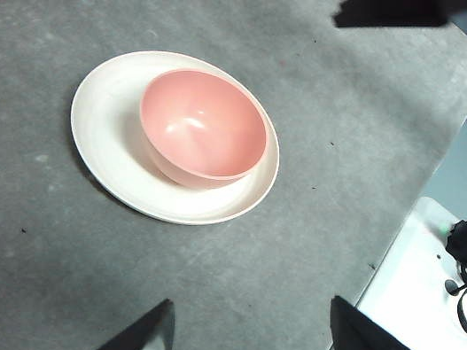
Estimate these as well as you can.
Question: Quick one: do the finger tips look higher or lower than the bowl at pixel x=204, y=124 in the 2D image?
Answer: lower

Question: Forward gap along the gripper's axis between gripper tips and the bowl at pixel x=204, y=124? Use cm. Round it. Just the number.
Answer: 32

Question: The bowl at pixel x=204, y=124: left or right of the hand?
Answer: left

